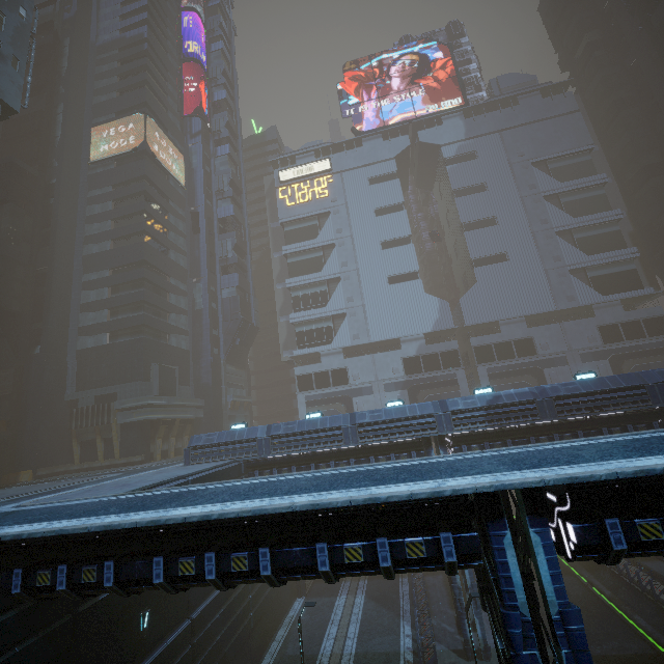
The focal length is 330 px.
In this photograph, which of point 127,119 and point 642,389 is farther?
point 127,119

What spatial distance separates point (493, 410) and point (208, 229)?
46476 millimetres

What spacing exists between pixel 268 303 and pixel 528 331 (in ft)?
156

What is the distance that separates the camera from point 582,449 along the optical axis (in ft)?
28.9

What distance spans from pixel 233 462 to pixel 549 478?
20154mm

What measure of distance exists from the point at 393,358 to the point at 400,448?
27.1 metres

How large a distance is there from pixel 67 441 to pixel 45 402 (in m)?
4.99

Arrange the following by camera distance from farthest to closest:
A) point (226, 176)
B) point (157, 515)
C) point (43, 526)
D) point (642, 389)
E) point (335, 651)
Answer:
point (226, 176)
point (335, 651)
point (642, 389)
point (43, 526)
point (157, 515)

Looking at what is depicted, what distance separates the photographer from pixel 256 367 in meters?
66.9

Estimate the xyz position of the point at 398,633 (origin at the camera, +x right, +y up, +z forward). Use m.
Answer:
(4.33, -19.52, 21.50)

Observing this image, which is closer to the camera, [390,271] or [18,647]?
[18,647]

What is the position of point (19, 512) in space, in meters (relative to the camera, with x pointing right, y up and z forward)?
(-11.29, -6.50, 11.98)

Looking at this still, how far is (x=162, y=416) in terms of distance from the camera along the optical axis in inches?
1398

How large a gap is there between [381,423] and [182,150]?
53.8 m

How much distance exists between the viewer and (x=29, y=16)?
100ft

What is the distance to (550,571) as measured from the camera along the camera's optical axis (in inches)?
256

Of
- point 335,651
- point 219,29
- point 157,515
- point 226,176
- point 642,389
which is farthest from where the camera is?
point 219,29

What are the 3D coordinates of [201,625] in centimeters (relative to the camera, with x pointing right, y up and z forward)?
(-620, -1396, 1581)

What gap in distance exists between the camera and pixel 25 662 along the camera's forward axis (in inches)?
349

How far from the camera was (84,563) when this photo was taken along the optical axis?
8.40 meters

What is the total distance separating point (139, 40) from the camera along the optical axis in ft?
160

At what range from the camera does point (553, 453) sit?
28.8ft
